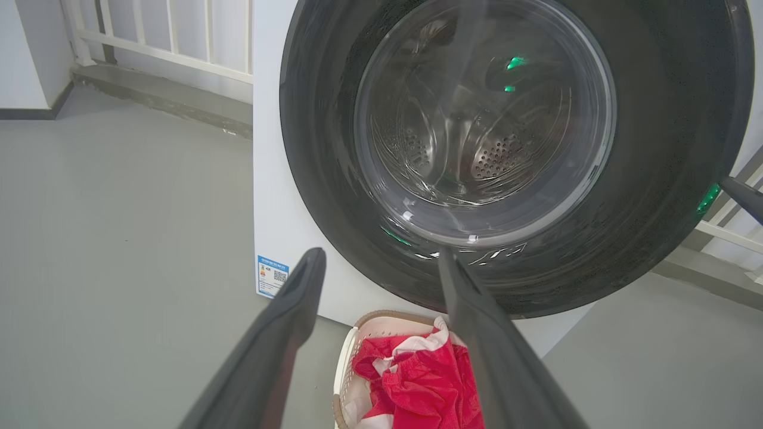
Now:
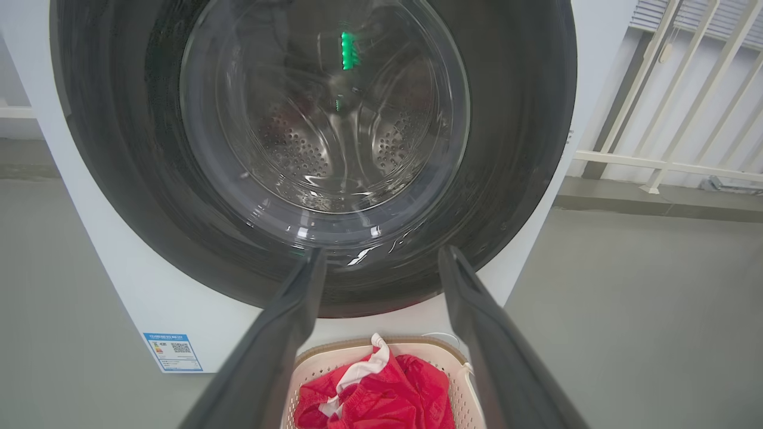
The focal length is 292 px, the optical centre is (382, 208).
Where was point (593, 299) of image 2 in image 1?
[657, 369]
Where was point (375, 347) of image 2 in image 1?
[436, 328]
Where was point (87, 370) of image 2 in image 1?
[200, 271]
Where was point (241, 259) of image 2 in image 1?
[360, 216]
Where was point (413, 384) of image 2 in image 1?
[460, 372]
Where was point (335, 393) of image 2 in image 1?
[390, 355]
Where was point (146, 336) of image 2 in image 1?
[259, 258]
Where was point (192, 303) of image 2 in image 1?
[304, 242]
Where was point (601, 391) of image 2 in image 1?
out of view
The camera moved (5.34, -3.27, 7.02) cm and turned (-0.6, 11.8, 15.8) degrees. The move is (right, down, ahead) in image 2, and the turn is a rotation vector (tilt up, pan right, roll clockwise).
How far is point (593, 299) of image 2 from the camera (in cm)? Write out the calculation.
Same point in image 1: (657, 369)
Lens distortion: too large to triangulate
Depth: about 80.4 cm
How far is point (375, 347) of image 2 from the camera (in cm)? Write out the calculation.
Same point in image 1: (436, 328)
Lens distortion: small
With the camera's turn undone = (436, 328) rotated by (0.6, -11.8, -15.8) degrees = (405, 311)
Disparity in y = 311 - 347 = -36 px
Pixels from centre = 311 - 208 = 103 px
Depth = (focal length * move down - pixels from centre * move ahead) / disparity = (292 * (-3.27) - 103 * 7.02) / (-36) = (-954.84 - 723.06) / (-36) = -1677.9 / (-36) = 46.6 cm
